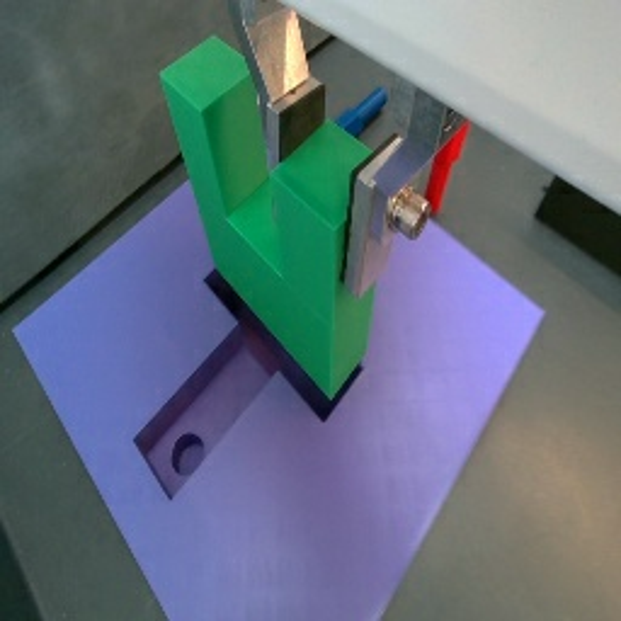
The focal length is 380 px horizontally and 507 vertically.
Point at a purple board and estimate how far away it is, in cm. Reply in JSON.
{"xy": [294, 515], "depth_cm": 18.4}
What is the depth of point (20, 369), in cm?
27.8
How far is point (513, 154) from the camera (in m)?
0.366
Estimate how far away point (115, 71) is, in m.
0.327
